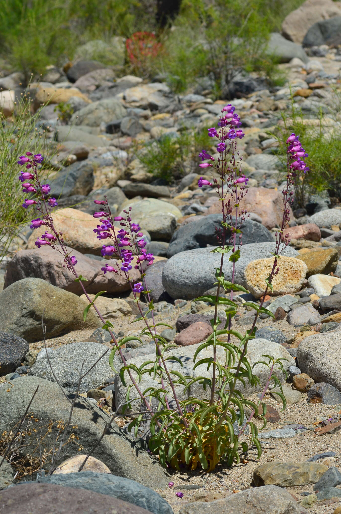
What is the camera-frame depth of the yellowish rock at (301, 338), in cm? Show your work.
Edges: (290, 348), (315, 330)
Physical size parallel to the image plane: about 22.4 cm
Size in the image = sqrt((315 - 290)^2 + (348 - 330)^2) = 31 px
Focal length: about 500 px
Depth = focal length * physical size / size in the image = 500 * 22.4 / 31 = 361.3 cm
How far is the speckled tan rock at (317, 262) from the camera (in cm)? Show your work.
Edges: (296, 257), (338, 257)
Physical size parallel to the image plane: about 39.7 cm
Size in the image = 338 - 296 = 42 px
Depth = focal length * physical size / size in the image = 500 * 39.7 / 42 = 472.6 cm
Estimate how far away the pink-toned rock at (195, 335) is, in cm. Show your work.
Edges: (177, 344), (208, 323)
Physical size parallel to the image plane: about 29.9 cm
Size in the image = sqrt((208 - 177)^2 + (344 - 323)^2) = 37 px
Depth = focal length * physical size / size in the image = 500 * 29.9 / 37 = 404.1 cm
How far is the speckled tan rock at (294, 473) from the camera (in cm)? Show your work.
Edges: (252, 473), (325, 472)
Physical size parallel to the image plane: about 33.5 cm
Size in the image = sqrt((325 - 252)^2 + (473 - 472)^2) = 73 px
Depth = focal length * physical size / size in the image = 500 * 33.5 / 73 = 229.5 cm
